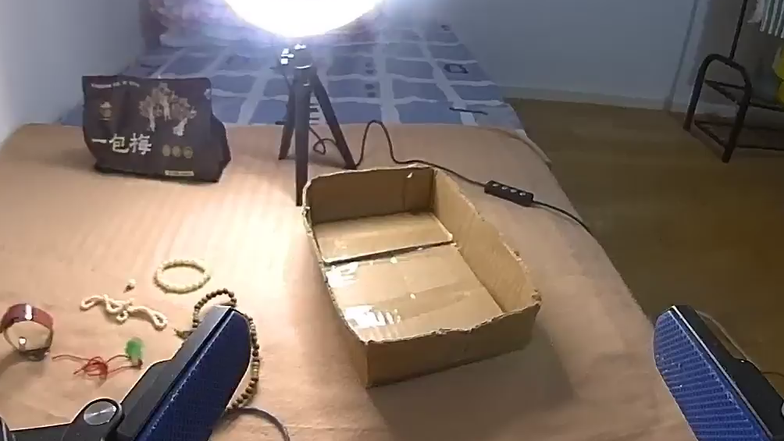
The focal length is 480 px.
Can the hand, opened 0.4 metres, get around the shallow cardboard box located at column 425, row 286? yes
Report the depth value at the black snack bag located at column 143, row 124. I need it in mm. about 580 millimetres
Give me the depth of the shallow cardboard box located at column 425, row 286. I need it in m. about 0.484 metres
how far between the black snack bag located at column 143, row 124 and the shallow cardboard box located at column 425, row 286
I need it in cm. about 46.0 centimetres
